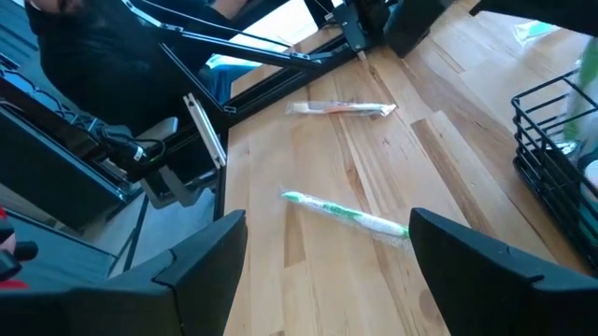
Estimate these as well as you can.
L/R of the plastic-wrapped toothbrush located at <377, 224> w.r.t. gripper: right
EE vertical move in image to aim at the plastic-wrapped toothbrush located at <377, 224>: down
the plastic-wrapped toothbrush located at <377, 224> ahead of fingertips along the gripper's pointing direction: 20.1 centimetres
